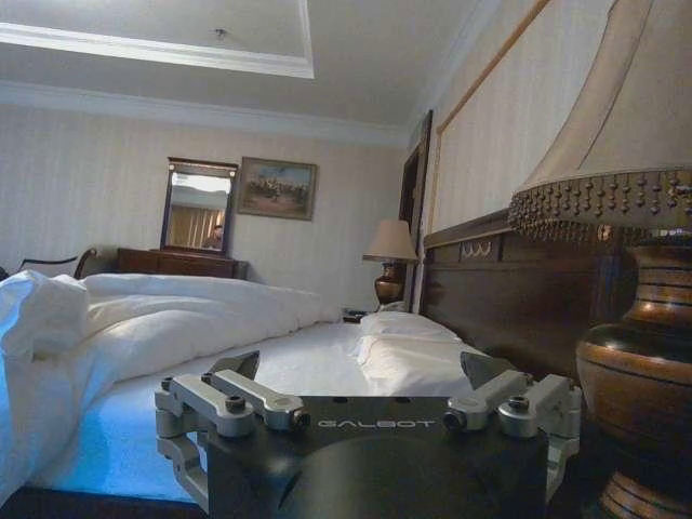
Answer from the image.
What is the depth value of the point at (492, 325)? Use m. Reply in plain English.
Looking through the camera, the point at (492, 325) is about 1.547 m away.
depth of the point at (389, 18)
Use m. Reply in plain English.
The estimated depth of the point at (389, 18) from the camera is 2.599 m.
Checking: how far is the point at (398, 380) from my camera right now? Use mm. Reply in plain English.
The point at (398, 380) is at a depth of 1034 mm.
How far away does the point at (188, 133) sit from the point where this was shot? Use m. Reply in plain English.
Looking through the camera, the point at (188, 133) is about 4.425 m away.
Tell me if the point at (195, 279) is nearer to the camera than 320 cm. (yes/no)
Yes
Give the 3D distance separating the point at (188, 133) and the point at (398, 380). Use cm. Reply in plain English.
Between the point at (188, 133) and the point at (398, 380), the distance is 415.1 cm.
